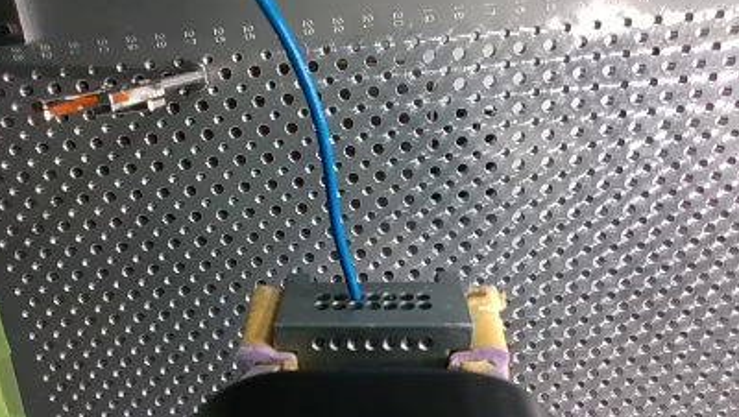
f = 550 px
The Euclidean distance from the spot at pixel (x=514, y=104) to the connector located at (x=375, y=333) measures thirty-one centimetres.
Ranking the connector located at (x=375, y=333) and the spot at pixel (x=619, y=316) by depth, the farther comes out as the spot at pixel (x=619, y=316).
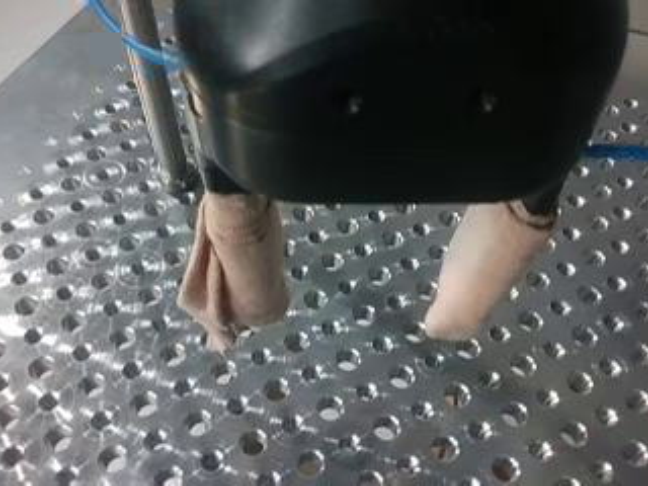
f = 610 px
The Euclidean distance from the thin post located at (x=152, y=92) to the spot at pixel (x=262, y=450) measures fourteen centimetres.
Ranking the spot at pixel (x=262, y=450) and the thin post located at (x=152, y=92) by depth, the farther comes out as the thin post located at (x=152, y=92).
